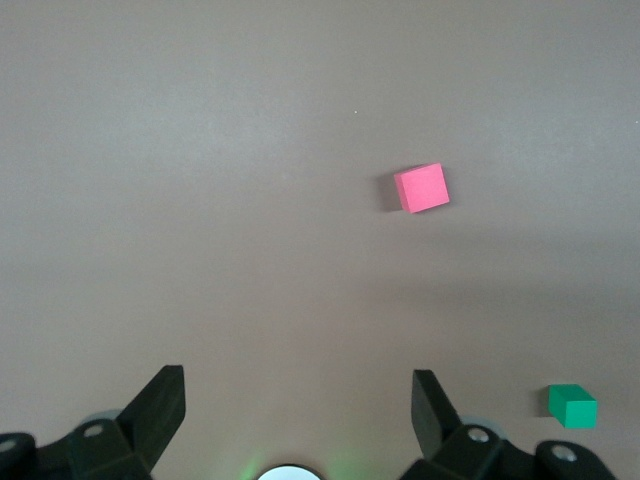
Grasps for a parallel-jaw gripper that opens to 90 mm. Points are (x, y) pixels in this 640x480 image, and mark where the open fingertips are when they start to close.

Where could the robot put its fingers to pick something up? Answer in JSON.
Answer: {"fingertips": [[404, 165], [428, 210]]}

